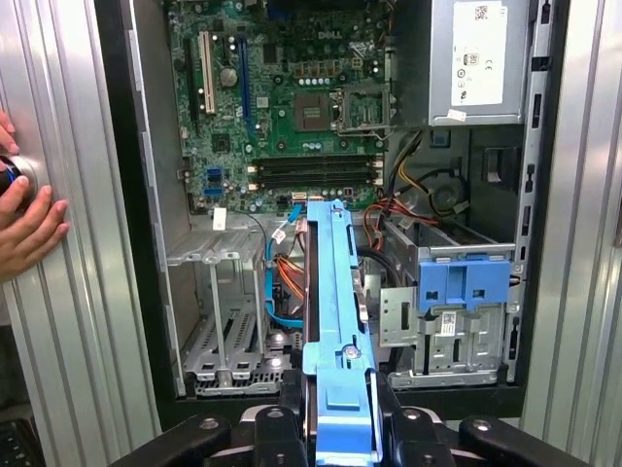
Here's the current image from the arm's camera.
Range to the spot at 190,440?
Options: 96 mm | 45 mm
96 mm
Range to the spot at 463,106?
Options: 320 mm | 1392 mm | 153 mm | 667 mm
320 mm
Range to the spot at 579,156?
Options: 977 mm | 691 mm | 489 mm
489 mm
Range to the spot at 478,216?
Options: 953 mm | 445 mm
445 mm
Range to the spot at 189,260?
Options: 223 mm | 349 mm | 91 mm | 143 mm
349 mm
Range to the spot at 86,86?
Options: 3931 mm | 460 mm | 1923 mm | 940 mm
460 mm
